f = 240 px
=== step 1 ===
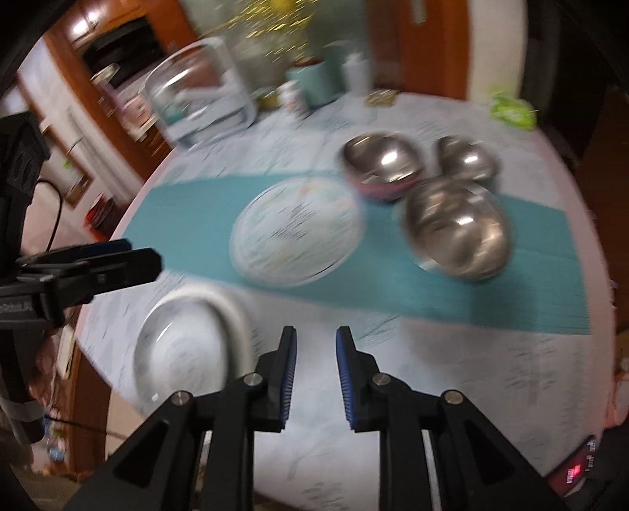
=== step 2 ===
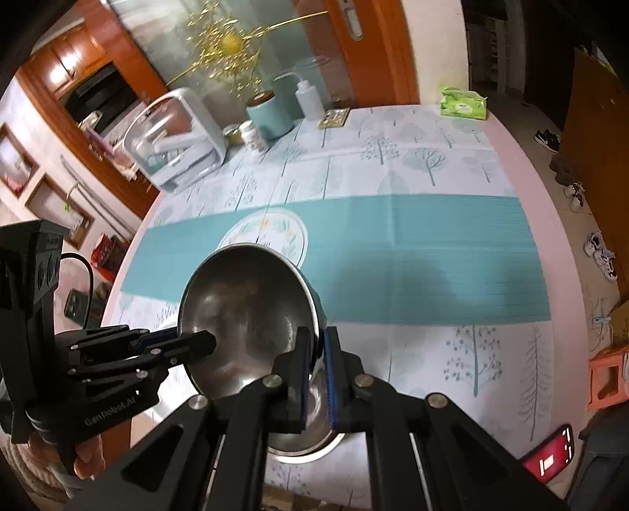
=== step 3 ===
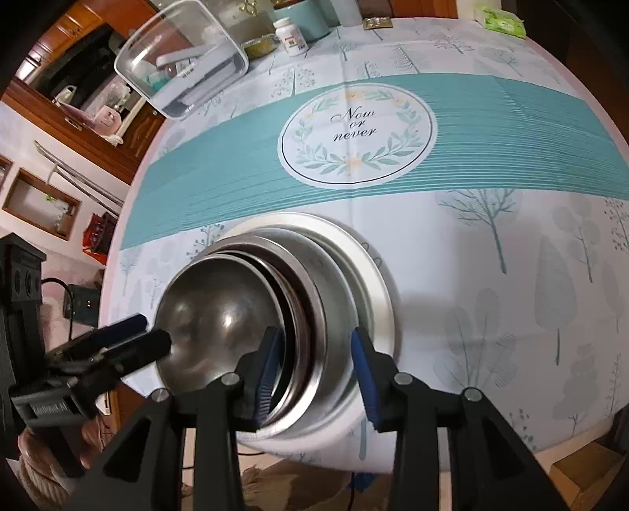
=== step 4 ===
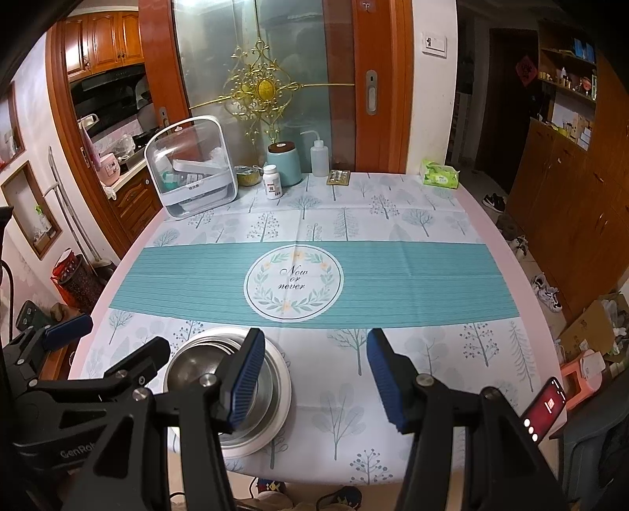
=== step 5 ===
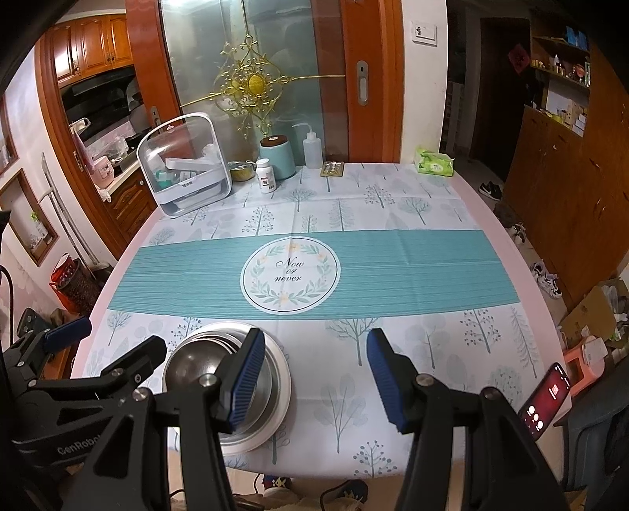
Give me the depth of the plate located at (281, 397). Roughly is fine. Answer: Looks like 0.30 m.
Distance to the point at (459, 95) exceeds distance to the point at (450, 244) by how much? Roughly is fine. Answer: By about 1.49 m.
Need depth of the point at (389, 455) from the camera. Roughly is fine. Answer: The camera is 0.25 m from the point at (389, 455).
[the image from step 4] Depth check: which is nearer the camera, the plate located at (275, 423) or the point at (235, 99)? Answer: That would be the plate located at (275, 423).
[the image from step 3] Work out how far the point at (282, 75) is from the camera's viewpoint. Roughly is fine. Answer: Approximately 0.35 m.
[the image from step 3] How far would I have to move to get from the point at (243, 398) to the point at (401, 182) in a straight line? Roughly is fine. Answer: I'd say 0.22 m.
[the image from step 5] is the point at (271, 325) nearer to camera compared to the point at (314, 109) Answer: yep
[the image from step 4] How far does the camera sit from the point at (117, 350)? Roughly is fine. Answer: Estimated at 0.37 m.
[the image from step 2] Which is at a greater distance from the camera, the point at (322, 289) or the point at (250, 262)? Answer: The farther one is the point at (322, 289).
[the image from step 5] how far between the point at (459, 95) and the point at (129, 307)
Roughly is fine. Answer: Somewhere around 3.54 m.
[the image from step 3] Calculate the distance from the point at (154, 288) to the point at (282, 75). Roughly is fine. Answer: The distance is about 0.45 m.
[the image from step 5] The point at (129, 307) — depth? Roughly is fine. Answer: The camera is 0.45 m from the point at (129, 307).
